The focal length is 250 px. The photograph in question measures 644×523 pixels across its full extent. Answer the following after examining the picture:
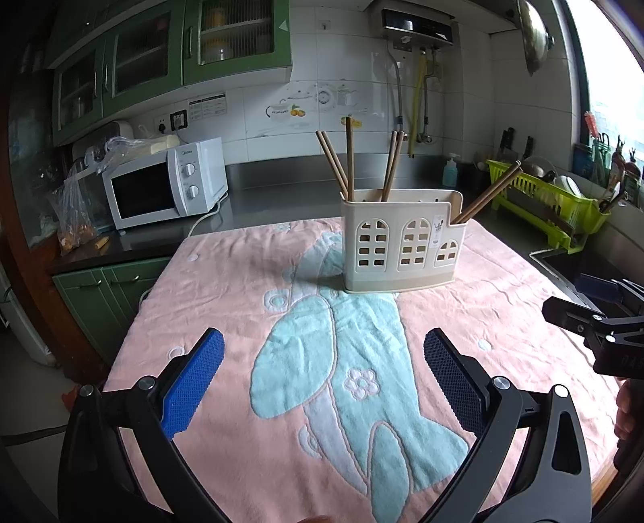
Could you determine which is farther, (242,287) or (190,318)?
(242,287)

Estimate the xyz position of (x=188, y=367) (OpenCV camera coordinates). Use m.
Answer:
(-0.051, 0.040, 0.077)

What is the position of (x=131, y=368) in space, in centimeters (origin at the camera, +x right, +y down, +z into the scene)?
(-25.9, 14.6, 23.4)

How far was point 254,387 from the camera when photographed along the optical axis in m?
0.24

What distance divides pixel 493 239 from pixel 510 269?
0.14m

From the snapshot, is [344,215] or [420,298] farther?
[420,298]

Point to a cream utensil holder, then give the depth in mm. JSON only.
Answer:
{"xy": [400, 245], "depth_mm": 332}

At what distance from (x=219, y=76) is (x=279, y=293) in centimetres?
71.8

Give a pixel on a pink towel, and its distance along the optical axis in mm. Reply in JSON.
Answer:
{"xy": [226, 305], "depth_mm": 355}

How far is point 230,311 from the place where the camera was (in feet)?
1.12

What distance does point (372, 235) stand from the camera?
32.5cm

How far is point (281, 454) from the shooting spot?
0.17 m

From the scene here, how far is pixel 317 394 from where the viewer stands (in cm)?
23.3

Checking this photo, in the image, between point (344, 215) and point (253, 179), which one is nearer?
point (344, 215)

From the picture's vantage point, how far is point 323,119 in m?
0.98

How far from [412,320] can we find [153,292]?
0.44 metres

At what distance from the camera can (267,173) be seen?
3.451 ft

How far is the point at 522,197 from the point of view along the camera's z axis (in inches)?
23.46

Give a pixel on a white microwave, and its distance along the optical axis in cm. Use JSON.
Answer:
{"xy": [160, 185], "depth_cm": 67.4}

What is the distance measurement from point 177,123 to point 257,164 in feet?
1.48
